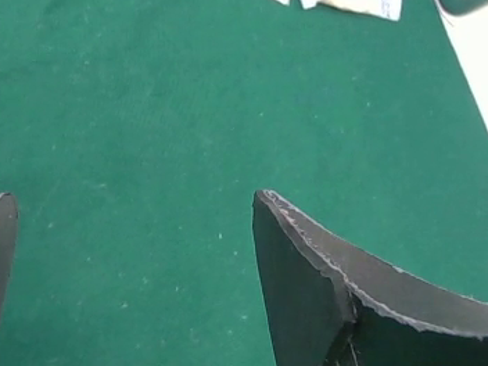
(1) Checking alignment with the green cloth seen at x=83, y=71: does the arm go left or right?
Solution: left
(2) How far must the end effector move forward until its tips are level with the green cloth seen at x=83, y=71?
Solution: 4.7in
